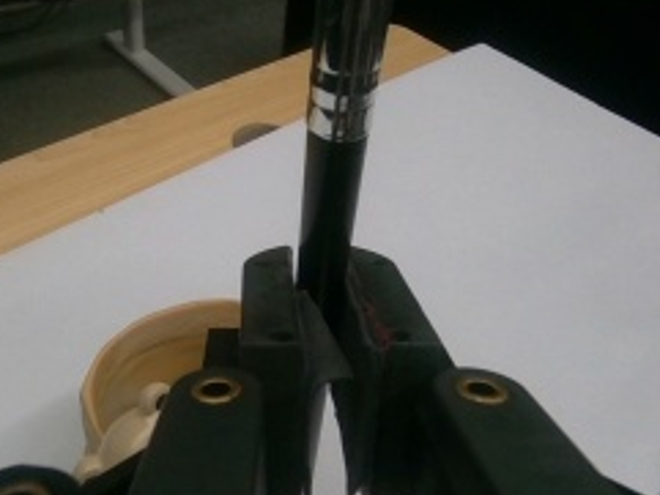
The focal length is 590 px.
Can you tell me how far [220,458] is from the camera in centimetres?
5.9

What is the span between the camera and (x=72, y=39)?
1.75 m

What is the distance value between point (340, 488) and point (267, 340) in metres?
0.20

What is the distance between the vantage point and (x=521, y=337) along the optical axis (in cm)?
33.3

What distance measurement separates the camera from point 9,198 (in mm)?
358

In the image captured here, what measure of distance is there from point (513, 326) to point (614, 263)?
0.10m

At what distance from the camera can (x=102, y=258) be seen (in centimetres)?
31.4

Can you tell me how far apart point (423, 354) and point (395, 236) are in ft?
0.95

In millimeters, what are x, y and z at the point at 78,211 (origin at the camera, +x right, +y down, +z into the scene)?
(-160, -23, 361)

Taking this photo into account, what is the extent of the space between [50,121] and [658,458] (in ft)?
4.95

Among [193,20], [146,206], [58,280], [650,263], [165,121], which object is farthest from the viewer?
[193,20]

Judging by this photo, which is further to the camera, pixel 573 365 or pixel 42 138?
pixel 42 138

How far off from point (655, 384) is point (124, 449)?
286 millimetres

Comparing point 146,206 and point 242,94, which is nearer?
point 146,206

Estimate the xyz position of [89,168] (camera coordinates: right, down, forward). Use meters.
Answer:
(-0.166, -0.055, 0.391)

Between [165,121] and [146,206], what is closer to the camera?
[146,206]

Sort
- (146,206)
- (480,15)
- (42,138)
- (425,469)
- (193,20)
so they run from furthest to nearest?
(193,20) > (42,138) > (480,15) > (146,206) > (425,469)

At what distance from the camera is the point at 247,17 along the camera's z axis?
6.747 ft

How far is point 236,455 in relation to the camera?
5.9cm

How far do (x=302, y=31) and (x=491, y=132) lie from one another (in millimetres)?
1061

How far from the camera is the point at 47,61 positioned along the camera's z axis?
163.8 cm

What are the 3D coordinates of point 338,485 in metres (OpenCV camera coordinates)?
(0.003, 0.102, 0.253)

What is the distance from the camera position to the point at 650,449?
299mm
